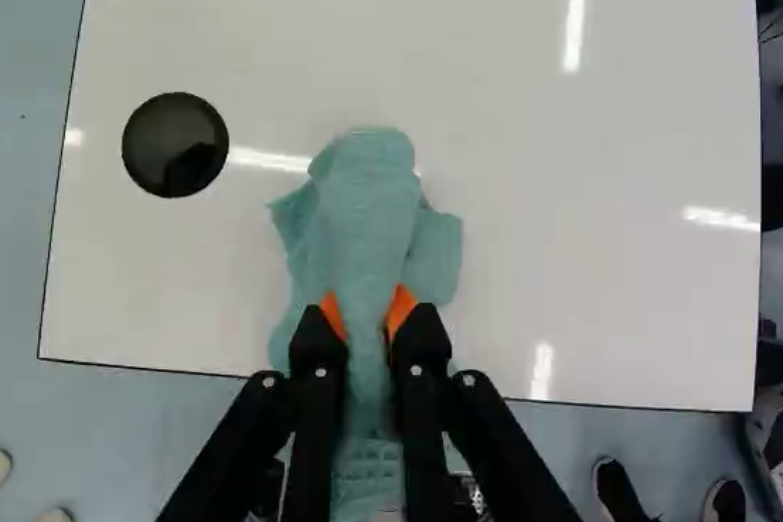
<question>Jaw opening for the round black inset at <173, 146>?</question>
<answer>Roughly 90 mm.</answer>
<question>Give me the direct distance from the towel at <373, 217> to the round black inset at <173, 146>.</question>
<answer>It comes to 218 mm.</answer>
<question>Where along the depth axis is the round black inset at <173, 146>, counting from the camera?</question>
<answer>280 mm from the camera.</answer>
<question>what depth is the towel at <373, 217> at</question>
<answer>The towel at <373, 217> sits about 150 mm away.</answer>
